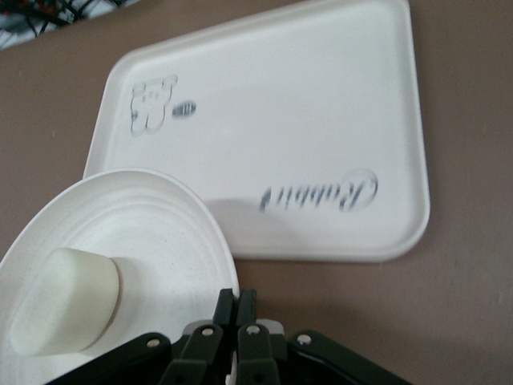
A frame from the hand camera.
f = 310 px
Depth of the bun from the viewer? In millimeters, please.
about 180 mm
I need the width of the bun. In millimeters, please.
about 51 mm
What's the z-distance of the plate from the camera? In millimeters, please.
about 209 mm
